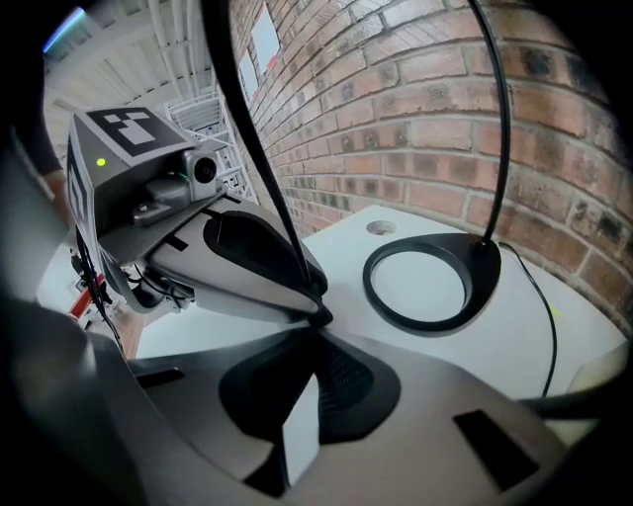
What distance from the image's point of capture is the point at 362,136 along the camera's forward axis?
286mm

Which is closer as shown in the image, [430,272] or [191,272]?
[191,272]

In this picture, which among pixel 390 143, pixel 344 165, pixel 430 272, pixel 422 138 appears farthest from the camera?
pixel 344 165

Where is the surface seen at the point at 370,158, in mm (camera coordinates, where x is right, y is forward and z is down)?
(127, 304, -216)

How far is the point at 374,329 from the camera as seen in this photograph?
12.9cm

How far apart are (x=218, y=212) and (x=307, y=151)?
0.505m

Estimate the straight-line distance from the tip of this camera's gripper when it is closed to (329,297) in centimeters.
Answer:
7.0

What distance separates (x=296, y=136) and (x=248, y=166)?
115.0 cm

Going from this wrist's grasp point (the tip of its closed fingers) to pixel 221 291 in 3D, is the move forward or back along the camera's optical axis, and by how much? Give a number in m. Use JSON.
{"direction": "back", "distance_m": 0.031}

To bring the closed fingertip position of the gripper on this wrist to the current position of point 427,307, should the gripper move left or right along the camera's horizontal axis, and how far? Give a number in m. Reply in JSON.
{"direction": "right", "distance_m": 0.123}

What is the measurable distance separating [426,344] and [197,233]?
0.672 ft

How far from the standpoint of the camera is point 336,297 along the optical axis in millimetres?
170

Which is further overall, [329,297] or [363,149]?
[363,149]

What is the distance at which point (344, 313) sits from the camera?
0.497ft

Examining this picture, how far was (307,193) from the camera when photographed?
63.6 centimetres

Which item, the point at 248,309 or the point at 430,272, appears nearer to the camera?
the point at 248,309

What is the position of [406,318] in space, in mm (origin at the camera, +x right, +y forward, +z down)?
(83, 119, 62)

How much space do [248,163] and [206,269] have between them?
63.98 inches

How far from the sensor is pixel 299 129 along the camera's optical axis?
0.450m

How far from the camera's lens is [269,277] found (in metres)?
0.096

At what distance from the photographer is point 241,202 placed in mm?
127

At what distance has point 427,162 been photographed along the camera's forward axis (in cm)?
20.7

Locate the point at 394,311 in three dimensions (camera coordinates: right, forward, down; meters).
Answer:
(0.075, 0.129, 0.058)

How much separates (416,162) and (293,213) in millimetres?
760

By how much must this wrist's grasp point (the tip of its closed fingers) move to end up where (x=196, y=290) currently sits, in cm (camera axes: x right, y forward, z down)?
(-6.2, -3.5, -3.1)

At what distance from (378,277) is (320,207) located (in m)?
0.470

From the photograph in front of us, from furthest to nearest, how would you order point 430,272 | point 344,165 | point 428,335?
point 344,165
point 430,272
point 428,335
